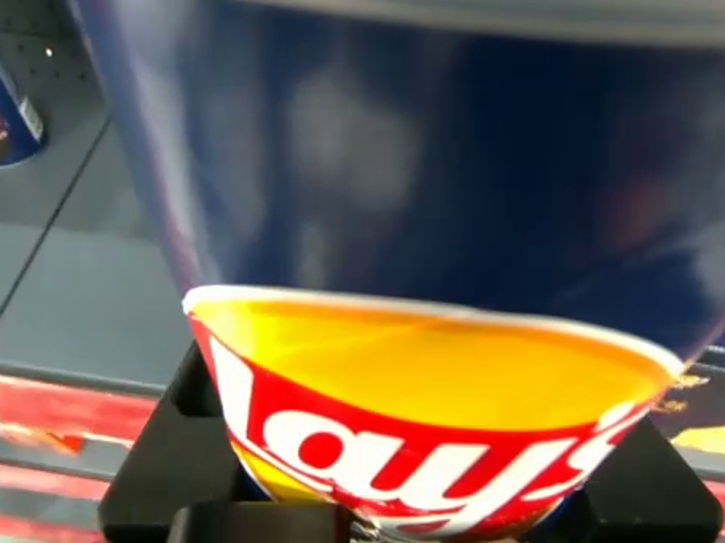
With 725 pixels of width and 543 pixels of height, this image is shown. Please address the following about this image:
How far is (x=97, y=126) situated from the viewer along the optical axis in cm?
44.7

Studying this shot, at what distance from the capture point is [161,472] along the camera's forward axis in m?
0.07

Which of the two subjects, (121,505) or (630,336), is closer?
(630,336)

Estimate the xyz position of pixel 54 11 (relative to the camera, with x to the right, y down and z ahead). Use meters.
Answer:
(-0.247, -0.209, 0.403)

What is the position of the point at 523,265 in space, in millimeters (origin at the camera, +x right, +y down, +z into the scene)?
(13, 0, 43)

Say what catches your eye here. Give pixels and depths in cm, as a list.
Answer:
- held can (475, 196): 3.9 cm

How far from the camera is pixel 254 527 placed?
0.211 feet

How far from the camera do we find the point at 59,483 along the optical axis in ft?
2.30

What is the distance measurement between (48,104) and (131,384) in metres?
0.29

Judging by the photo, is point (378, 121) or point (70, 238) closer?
point (378, 121)

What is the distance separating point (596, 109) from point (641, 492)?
0.06 metres

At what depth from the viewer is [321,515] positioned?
6.6 centimetres

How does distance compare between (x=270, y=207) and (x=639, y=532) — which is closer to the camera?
(x=270, y=207)

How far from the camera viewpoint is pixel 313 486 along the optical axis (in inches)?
2.65

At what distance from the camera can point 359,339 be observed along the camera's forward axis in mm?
50

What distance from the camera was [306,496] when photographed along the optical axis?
0.07 m
